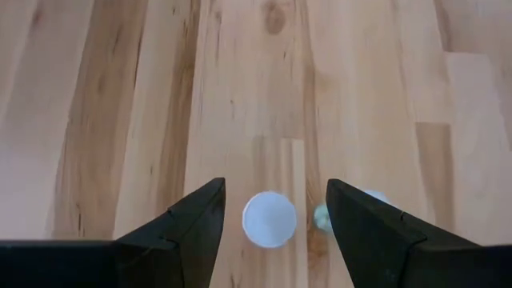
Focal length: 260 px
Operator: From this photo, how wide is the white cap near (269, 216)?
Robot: Probably around 26 mm.
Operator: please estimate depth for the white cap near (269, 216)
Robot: About 124 mm.
